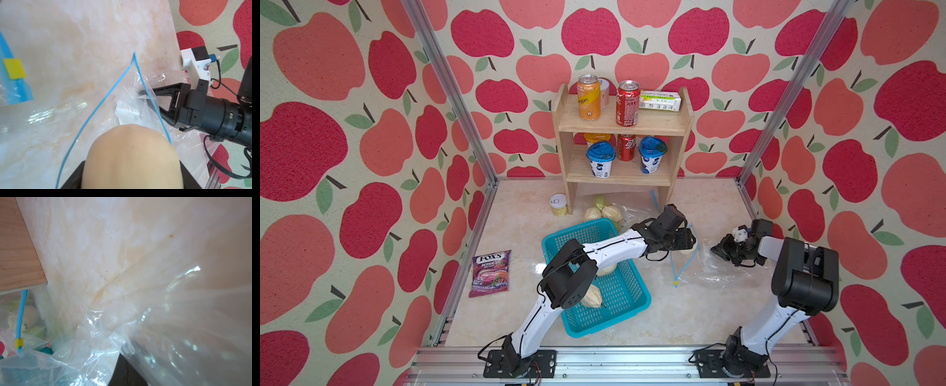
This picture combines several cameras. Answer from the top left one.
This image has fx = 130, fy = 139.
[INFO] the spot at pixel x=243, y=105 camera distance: 18.2 cm
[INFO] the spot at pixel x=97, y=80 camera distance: 20.2 cm
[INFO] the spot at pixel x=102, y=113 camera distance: 20.2 cm
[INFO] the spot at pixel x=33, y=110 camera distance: 15.0 cm
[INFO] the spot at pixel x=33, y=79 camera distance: 15.3 cm
